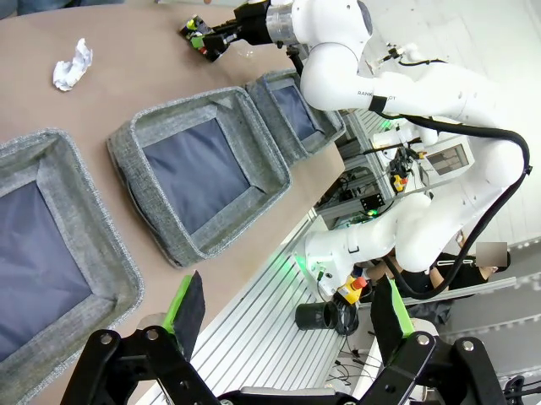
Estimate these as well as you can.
What distance is there between pixel 135,56 and pixel 8,196 (inches)? Leave out the unit.
13.5
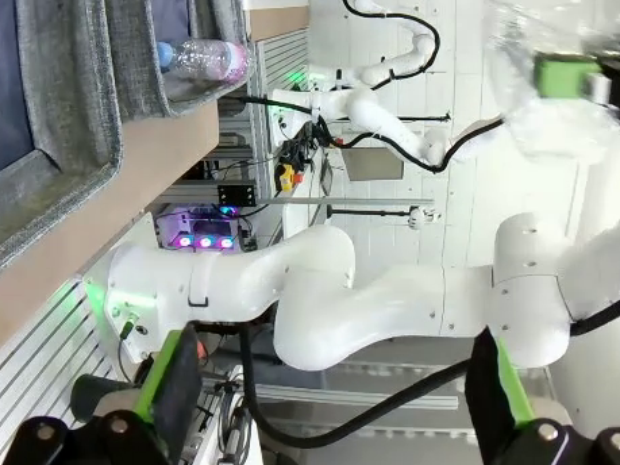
What distance is there between pixel 18,187 and pixel 353,456 (inches)? Leave out the unit.
113.8
